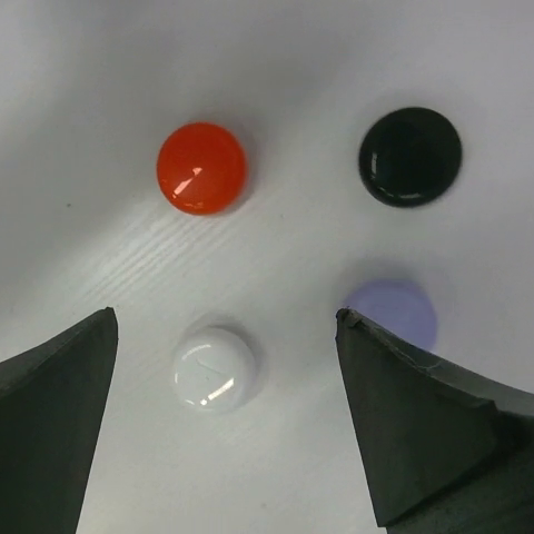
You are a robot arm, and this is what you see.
Pulling a string tight with the black disc at [411, 150] as the anchor and the red disc at [200, 160] as the far end, which way does it stretch in the image, left or right?
Answer: left
Suppose a light puff of air blows the red disc at [200, 160] slightly toward the camera's right. Do the red disc at [200, 160] and the purple disc at [398, 305] end up further apart or closer together?
Answer: closer together
Which side border of the image, left or right, has less space between it and the black disc at [411, 150]?
Answer: right
